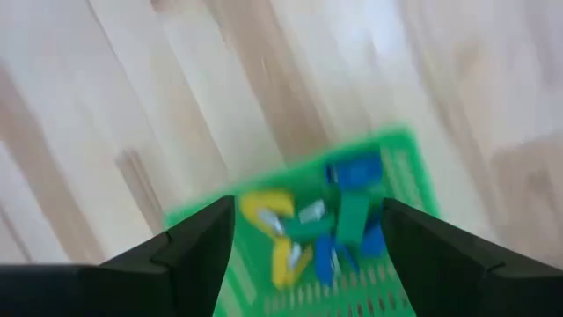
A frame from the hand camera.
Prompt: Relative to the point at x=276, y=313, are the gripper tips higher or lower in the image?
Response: higher

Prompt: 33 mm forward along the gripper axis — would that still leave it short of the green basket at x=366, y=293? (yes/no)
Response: yes

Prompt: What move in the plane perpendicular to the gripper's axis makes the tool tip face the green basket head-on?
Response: right: 48 mm, down: 99 mm

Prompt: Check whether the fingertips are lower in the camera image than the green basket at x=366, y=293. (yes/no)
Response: no

